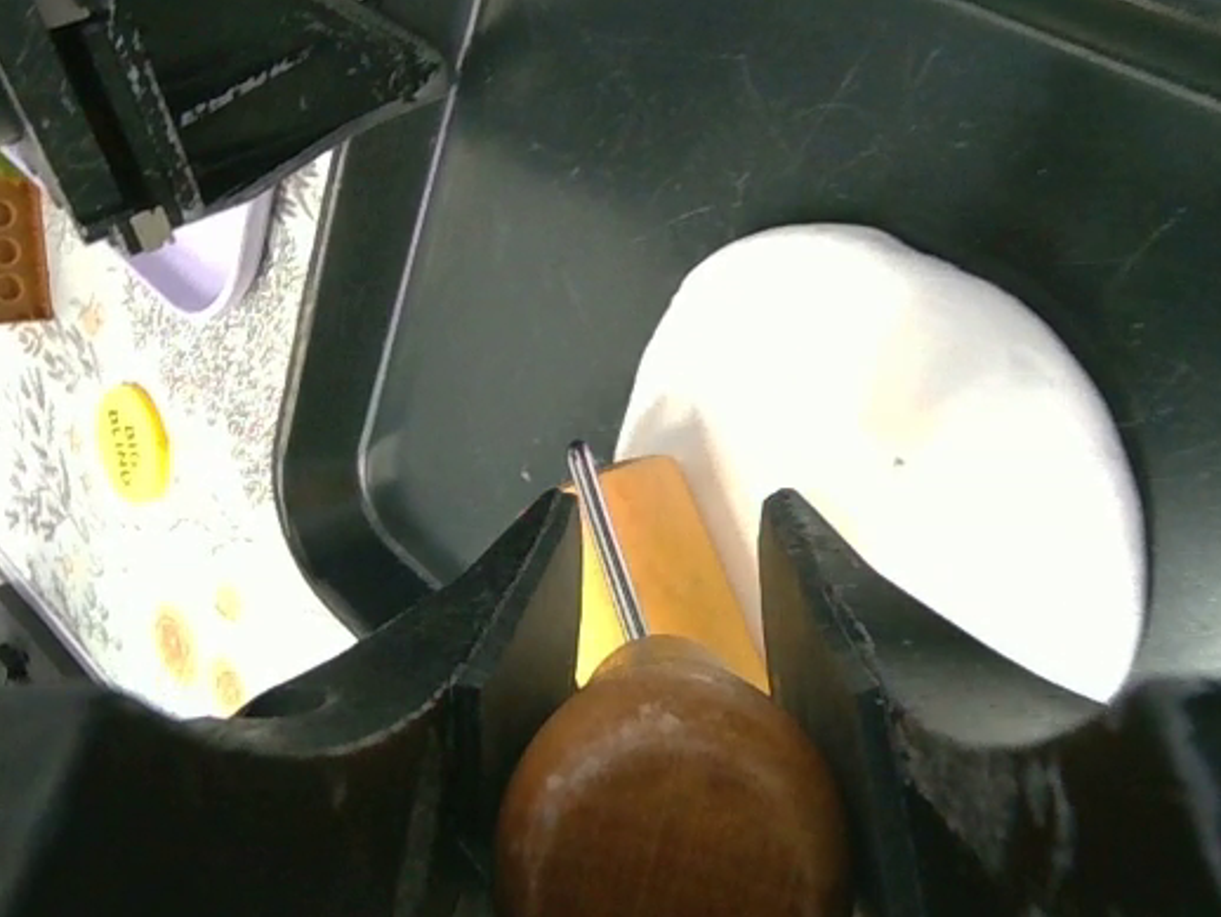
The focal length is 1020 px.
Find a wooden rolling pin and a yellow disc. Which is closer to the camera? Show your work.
Wooden rolling pin: pixel (672, 809), depth ≈ 7.2 cm
Yellow disc: pixel (130, 423), depth ≈ 41.7 cm
Compare the depths: 7.2 < 41.7
Closer to the camera: wooden rolling pin
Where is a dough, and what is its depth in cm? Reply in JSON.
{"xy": [854, 380], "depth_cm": 20.7}
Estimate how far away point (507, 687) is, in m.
0.085
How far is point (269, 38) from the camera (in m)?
0.232
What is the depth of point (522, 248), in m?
0.278
